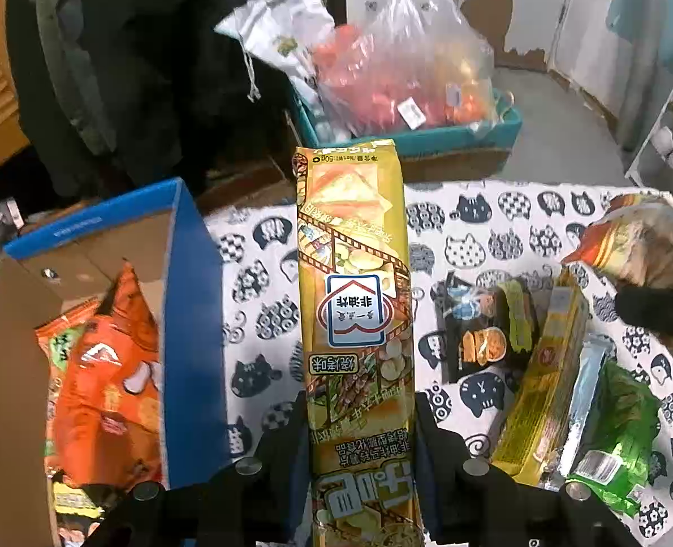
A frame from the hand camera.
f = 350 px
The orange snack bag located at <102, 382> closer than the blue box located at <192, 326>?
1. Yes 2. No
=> 1. Yes
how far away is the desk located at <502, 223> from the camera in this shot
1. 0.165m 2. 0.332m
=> 2. 0.332m
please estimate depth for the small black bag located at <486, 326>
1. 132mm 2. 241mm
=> 2. 241mm
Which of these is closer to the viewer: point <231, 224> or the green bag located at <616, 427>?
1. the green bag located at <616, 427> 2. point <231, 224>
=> 1. the green bag located at <616, 427>
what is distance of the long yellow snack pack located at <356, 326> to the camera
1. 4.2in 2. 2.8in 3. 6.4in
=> 1. 4.2in
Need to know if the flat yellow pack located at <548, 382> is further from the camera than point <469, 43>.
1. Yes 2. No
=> 2. No
